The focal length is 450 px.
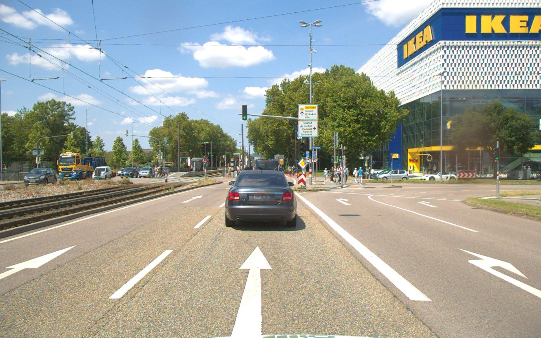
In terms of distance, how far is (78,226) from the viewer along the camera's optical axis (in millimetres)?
11484

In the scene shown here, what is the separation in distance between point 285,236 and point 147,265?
383 cm

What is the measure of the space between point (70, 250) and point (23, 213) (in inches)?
367

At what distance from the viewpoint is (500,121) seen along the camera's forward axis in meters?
65.8

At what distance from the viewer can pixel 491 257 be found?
313 inches

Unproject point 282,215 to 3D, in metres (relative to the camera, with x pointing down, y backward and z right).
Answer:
(1.10, -10.65, 0.17)

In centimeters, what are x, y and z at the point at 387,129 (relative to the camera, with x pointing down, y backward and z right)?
(-578, -7526, 1864)

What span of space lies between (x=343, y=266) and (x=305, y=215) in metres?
7.47

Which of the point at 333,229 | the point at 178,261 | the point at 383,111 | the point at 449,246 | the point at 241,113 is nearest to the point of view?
the point at 178,261

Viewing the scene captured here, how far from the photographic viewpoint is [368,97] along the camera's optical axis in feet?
259

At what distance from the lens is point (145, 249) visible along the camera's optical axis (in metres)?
8.30

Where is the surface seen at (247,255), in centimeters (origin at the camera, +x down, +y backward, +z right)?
(147, -782, -47)

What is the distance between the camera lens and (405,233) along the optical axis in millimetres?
10716

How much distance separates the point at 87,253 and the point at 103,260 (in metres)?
0.56

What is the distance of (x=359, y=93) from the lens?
76.3 m

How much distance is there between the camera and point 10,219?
14.9 m

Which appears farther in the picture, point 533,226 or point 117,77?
point 117,77

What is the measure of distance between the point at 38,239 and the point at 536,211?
14.9 meters

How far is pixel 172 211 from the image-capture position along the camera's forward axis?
598 inches

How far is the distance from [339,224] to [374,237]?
2124mm

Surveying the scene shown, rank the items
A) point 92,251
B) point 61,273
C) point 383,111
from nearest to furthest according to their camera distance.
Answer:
1. point 61,273
2. point 92,251
3. point 383,111

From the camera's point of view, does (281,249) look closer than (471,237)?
Yes

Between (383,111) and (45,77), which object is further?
(383,111)
